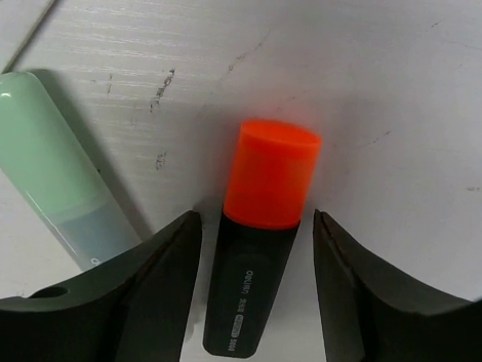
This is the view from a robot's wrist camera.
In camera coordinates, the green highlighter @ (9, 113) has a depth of 4 in.
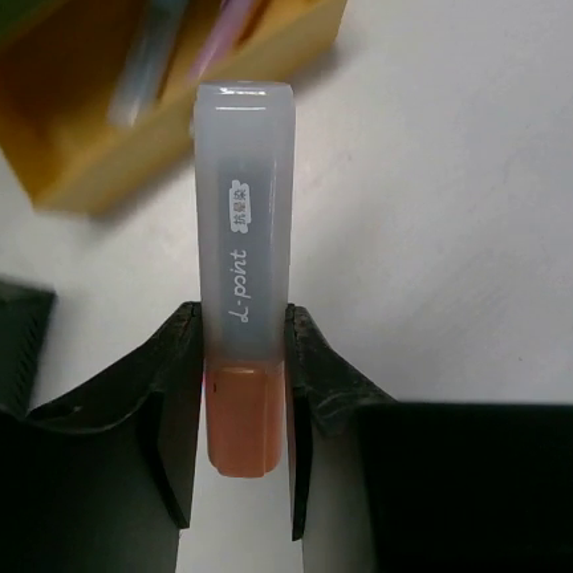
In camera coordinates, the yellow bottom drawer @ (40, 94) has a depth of 12 in.
